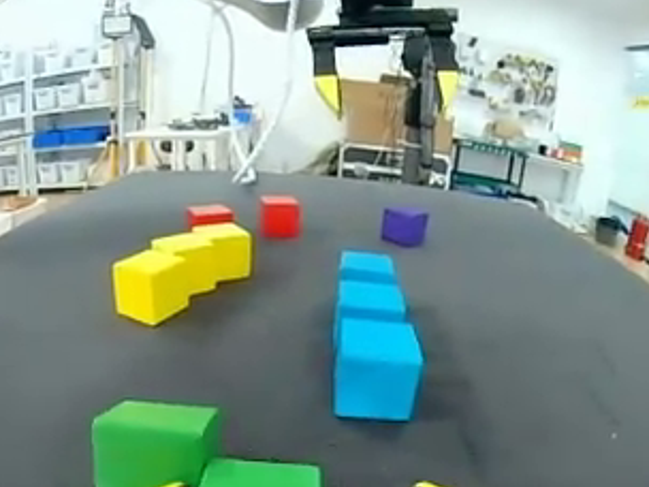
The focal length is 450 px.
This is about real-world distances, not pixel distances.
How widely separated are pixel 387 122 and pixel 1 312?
12.875 ft

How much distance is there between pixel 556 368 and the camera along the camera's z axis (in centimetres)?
21.7

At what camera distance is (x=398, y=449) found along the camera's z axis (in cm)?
15.1

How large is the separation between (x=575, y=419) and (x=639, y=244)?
184.36 inches

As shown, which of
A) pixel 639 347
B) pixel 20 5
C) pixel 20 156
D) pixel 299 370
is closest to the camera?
pixel 299 370

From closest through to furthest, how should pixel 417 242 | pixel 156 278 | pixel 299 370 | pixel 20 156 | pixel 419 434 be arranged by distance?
pixel 419 434
pixel 299 370
pixel 156 278
pixel 417 242
pixel 20 156

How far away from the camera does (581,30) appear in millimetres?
3970

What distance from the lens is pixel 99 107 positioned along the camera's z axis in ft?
13.225

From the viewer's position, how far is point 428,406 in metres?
0.179

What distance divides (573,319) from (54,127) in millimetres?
5116

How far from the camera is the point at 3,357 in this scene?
178 millimetres

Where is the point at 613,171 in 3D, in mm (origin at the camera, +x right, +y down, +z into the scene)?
(3268, -966, 4369)

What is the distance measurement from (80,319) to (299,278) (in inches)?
5.74

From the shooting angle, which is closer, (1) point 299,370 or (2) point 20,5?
(1) point 299,370

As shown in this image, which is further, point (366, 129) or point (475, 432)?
point (366, 129)

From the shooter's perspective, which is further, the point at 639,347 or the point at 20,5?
the point at 20,5

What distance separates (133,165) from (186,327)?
7.420 ft

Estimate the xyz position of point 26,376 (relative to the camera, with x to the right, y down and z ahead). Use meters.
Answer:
(-0.137, 0.055, 0.167)

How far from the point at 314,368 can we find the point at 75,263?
0.703 feet

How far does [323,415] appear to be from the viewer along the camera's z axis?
0.168m

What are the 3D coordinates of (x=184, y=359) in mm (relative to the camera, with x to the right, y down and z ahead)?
(-65, 53, 197)

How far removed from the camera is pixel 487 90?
4.259m

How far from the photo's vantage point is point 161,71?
164.36 inches
